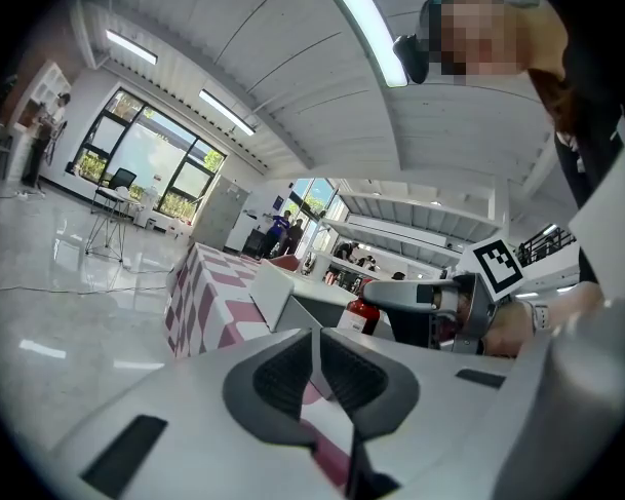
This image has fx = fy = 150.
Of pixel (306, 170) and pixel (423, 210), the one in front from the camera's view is pixel (423, 210).
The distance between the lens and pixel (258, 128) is 2.70 m.
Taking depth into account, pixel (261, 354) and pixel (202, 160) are 4.90 m apart.
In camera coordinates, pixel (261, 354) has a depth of 0.07 m.
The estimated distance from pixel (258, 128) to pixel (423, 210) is 3.40 m.
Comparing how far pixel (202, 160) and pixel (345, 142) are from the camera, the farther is pixel (202, 160).
